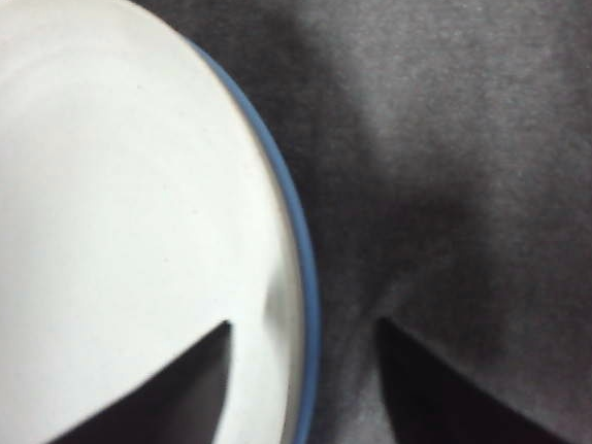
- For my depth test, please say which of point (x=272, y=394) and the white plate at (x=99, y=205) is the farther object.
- My answer is the white plate at (x=99, y=205).
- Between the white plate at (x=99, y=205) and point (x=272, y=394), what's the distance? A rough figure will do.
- Approximately 91 millimeters.
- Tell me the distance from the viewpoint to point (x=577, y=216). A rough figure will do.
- Somewhere near 109 millimeters.
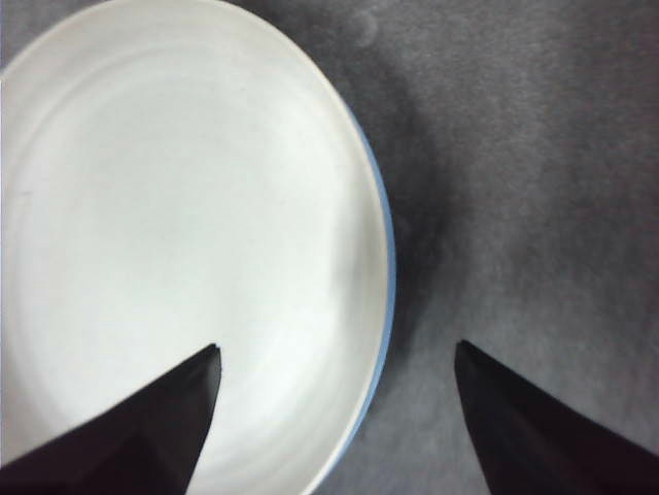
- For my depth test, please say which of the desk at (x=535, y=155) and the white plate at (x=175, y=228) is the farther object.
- My answer is the white plate.
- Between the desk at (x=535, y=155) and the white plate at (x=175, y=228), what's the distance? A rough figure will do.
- Approximately 145 millimeters.
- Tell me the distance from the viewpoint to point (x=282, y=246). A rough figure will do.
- Somewhere near 181 millimeters.
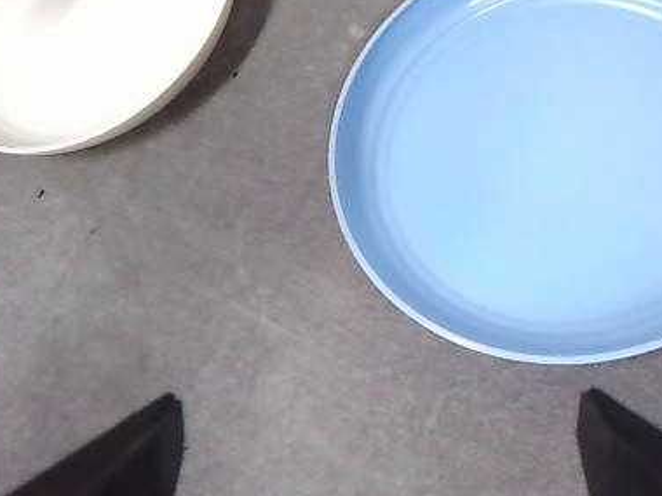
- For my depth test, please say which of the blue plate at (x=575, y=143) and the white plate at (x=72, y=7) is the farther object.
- My answer is the white plate.
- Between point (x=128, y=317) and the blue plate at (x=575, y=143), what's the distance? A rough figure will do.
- Approximately 226 millimeters.
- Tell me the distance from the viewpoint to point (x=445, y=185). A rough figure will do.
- Somewhere near 351 millimeters.
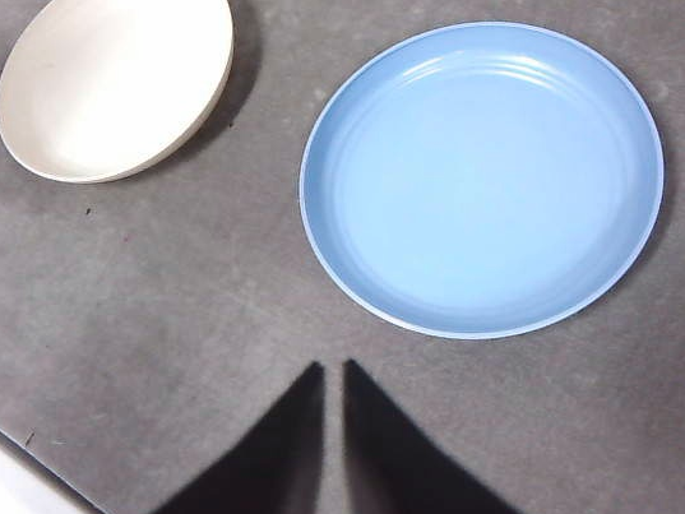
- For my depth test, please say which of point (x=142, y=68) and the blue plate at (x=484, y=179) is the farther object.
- My answer is point (x=142, y=68).
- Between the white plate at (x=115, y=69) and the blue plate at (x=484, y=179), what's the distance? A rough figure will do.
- Approximately 305 millimeters.
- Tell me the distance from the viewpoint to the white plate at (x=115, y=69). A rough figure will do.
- Somewhere near 454 millimeters.
